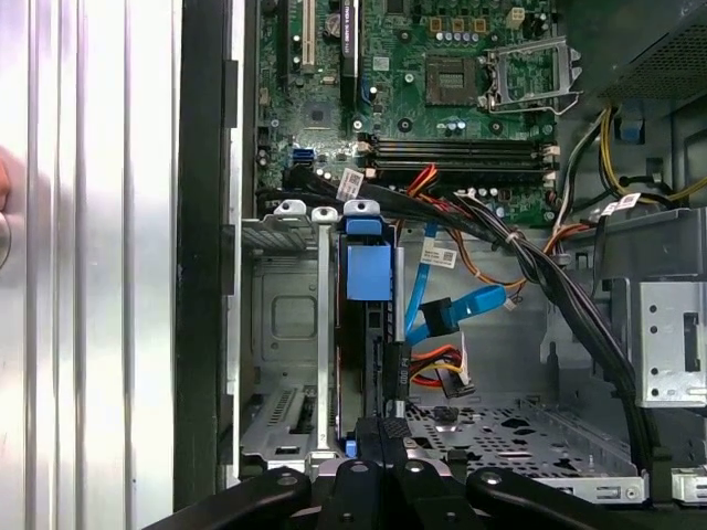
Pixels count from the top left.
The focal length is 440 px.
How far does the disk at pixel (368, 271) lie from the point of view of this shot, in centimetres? 21.3 centimetres
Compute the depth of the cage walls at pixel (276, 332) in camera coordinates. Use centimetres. 36.4 centimetres
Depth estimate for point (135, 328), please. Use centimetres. 36.5 centimetres
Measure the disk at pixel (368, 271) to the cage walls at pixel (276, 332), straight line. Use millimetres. 175 millimetres
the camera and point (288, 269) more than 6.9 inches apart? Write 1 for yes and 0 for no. 1
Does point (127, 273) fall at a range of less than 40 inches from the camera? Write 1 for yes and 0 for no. 1
